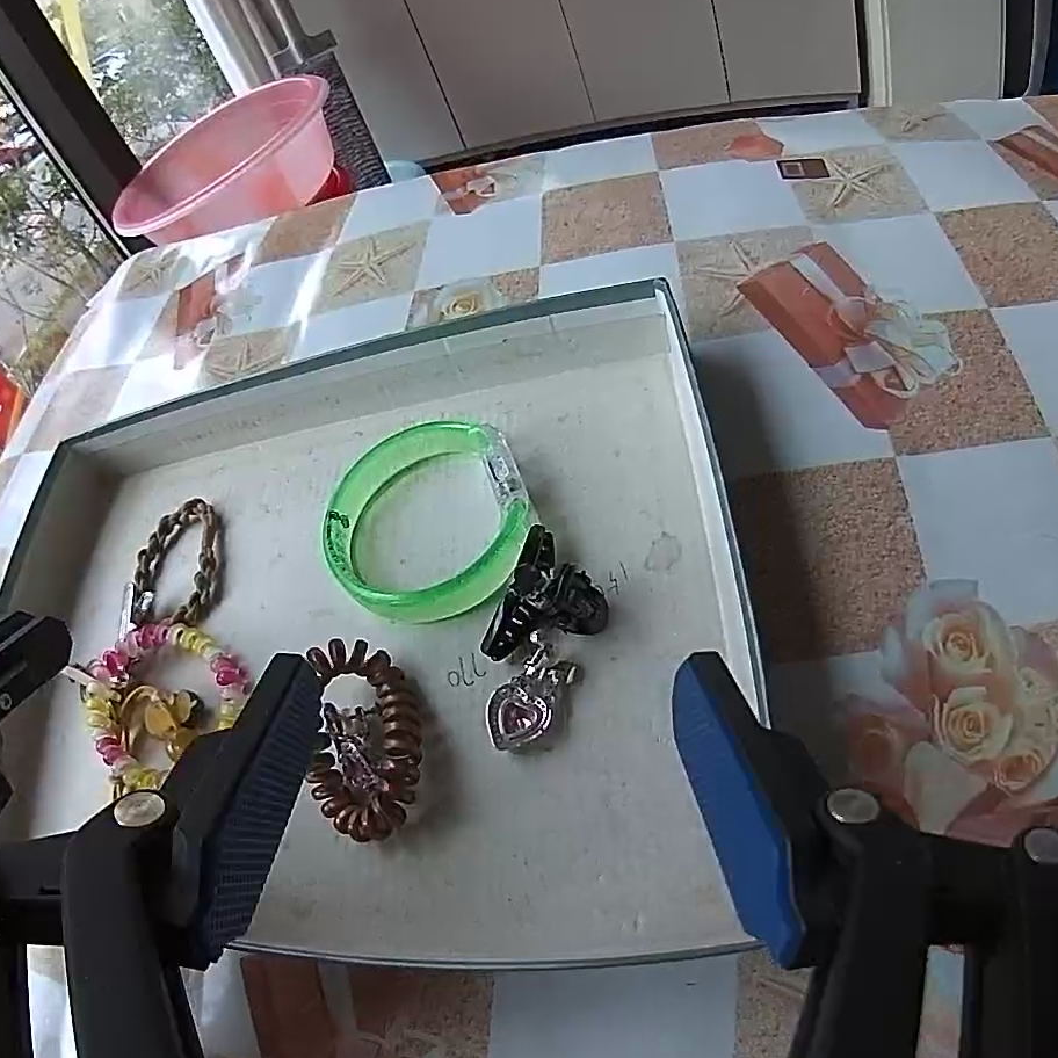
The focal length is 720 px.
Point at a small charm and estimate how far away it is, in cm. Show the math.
Pixel: (521, 709)
Endpoints: (496, 749), (557, 657)
Size in the image = sqrt((557 - 496)^2 + (749 - 657)^2) = 110 px
Real size ≈ 3.2 cm
Depth = focal length * real size / size in the image = 720 * 3.2 / 110 = 20.9 cm
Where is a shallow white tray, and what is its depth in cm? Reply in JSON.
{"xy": [572, 850], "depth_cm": 17.2}
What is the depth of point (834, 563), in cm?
19.8
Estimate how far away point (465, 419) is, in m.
0.25
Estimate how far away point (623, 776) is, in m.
0.18
